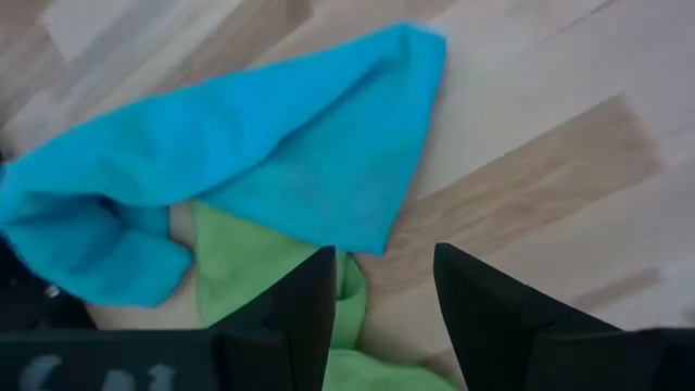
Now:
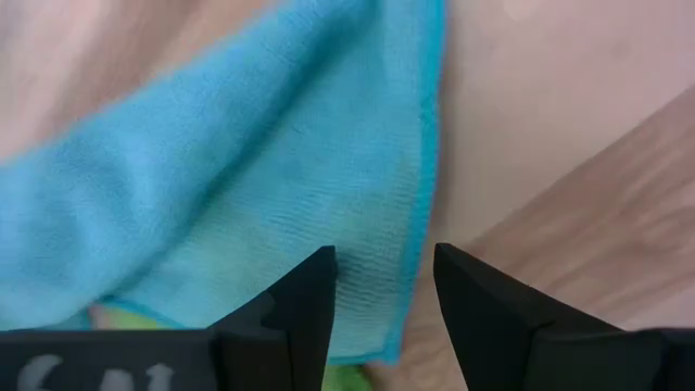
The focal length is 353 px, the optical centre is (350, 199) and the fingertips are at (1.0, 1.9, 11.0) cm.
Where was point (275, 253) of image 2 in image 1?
[321, 182]
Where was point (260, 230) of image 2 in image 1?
[314, 167]
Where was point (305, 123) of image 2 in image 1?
[355, 107]
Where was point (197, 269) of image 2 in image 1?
[268, 184]
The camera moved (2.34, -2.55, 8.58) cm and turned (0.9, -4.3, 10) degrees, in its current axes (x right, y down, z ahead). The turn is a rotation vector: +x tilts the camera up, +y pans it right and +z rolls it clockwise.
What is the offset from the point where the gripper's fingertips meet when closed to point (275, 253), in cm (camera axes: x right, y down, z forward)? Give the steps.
Match in image 1: (321, 182)
Lens distortion: small
Corrected for the turn = (321, 182) rotated by (-0.9, 4.3, -10) degrees = (345, 191)
Disparity in x = 345 - 275 = 70 px
Pixels from centre = 345 - 350 = -5 px
Depth = (focal length * move right - pixels from centre * move ahead) / disparity = (353 * 2.34 - (-5) * 8.58) / 70 = (826.02 - (-42.9)) / 70 = 868.92 / 70 = 12.4 cm
Right of the camera = (x - centre x) * depth / focal length = (275 - 350) * 12.4 / 353 = -2.6 cm
Down from the camera = (y - centre y) * depth / focal length = (253 - 199) * 12.4 / 353 = 1.9 cm
Offset = (right, down, depth) - fingertips = (-2.6, 1.9, 12.4) - (1.0, 1.9, 11.0) = (-3.6, 0.0, 1.4) cm
Between the fingers? maybe
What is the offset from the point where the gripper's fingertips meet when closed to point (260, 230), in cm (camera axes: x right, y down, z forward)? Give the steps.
Match in image 1: (314, 167)
Lens distortion: small
Corrected for the turn = (314, 167) rotated by (-0.9, 4.3, -10) degrees = (336, 177)
Disparity in x = 336 - 260 = 76 px
Pixels from centre = 336 - 350 = -14 px
Depth = (focal length * move right - pixels from centre * move ahead) / disparity = (353 * 2.34 - (-14) * 8.58) / 76 = (826.02 - (-120.12)) / 76 = 946.14 / 76 = 12.4 cm
Right of the camera = (x - centre x) * depth / focal length = (260 - 350) * 12.4 / 353 = -3.2 cm
Down from the camera = (y - centre y) * depth / focal length = (230 - 199) * 12.4 / 353 = 1.1 cm
Offset = (right, down, depth) - fingertips = (-3.2, 1.1, 12.4) - (1.0, 1.9, 11.0) = (-4.2, -0.8, 1.4) cm
Between the fingers? no
